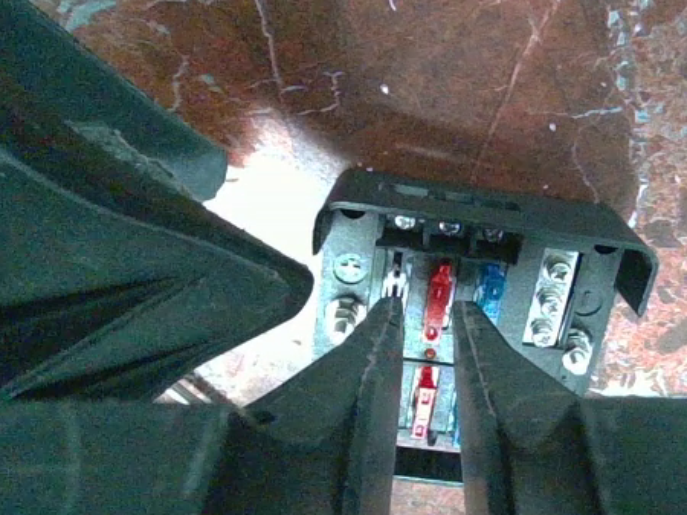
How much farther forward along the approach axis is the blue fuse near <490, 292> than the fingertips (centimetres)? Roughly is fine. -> 1 centimetre
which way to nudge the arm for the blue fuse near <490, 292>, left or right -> right
